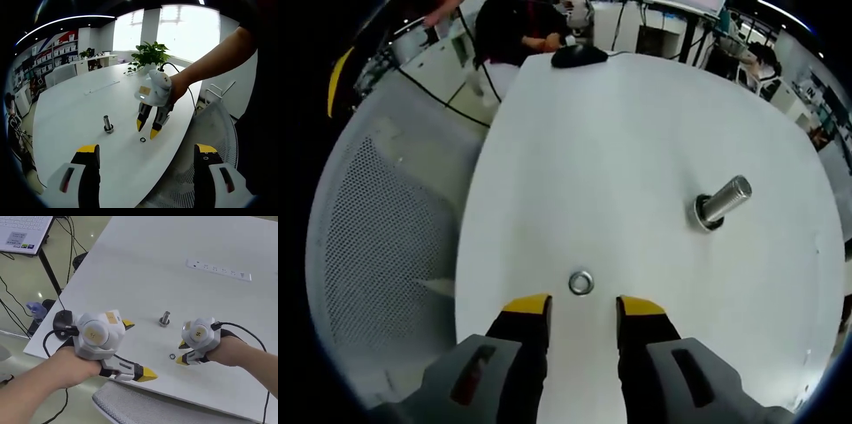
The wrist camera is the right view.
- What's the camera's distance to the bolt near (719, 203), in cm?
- 11 centimeters
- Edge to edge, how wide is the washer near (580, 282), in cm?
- 2 centimeters
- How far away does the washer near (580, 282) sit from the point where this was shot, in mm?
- 134 millimeters
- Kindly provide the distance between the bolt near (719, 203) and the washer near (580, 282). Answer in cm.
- 12 centimeters
